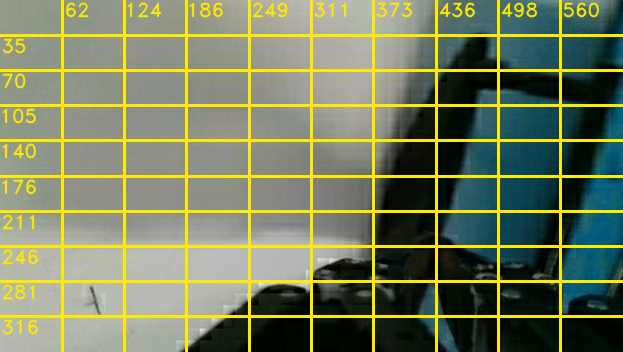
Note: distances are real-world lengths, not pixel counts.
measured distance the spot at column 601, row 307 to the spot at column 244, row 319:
8.7 centimetres.
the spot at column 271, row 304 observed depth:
10.5 centimetres.
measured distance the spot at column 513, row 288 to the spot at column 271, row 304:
6.4 centimetres.
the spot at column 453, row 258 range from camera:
15.0 centimetres.
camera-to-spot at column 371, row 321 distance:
9.5 centimetres.
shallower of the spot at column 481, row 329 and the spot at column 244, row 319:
The spot at column 244, row 319.
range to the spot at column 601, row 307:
11.4 centimetres.
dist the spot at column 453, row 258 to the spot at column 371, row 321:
6.4 centimetres.
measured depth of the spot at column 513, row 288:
12.1 centimetres.
